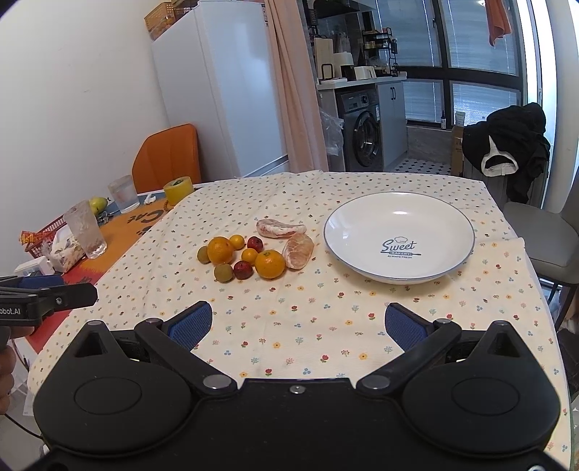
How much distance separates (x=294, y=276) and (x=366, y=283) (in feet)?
0.311

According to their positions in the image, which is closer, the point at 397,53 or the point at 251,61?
the point at 251,61

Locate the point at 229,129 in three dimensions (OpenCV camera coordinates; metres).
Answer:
(-0.293, -0.470, 1.066)

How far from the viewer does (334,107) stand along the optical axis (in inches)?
61.90

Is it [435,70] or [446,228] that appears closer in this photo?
[446,228]

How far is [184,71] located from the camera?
1.009 meters

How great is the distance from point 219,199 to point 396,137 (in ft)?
7.534

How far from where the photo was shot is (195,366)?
6.1cm

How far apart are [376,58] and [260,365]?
302.4 centimetres

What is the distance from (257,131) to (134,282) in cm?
98.1

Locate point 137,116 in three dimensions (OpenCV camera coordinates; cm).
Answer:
(-87.4, -66.8, 116.8)

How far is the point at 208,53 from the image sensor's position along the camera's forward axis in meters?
0.881

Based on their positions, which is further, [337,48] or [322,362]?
[337,48]

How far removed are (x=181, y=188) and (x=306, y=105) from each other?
0.909 meters

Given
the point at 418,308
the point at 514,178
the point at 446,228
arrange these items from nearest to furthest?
1. the point at 418,308
2. the point at 446,228
3. the point at 514,178

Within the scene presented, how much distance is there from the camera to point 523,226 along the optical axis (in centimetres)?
78.2

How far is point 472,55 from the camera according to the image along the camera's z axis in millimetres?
1698

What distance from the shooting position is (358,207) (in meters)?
0.416

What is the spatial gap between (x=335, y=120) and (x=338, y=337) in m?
1.490

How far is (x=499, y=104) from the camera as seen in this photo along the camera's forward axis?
180.7cm

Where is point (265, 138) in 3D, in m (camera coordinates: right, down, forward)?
(-0.158, -0.486, 1.232)

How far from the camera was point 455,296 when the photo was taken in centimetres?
26.8

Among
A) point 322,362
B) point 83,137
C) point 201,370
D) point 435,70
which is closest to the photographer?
point 201,370
